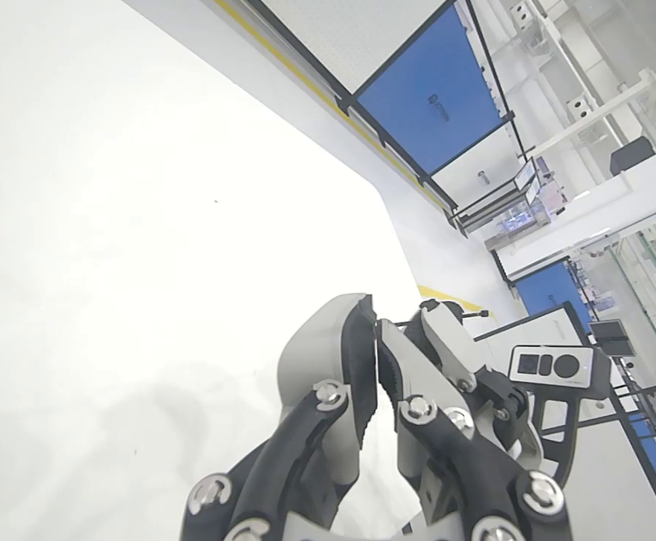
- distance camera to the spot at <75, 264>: 24.1 cm
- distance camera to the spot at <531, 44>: 416.0 cm
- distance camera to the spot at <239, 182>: 40.7 cm
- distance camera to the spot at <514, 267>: 336.9 cm
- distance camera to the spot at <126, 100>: 34.6 cm
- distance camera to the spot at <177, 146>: 36.5 cm
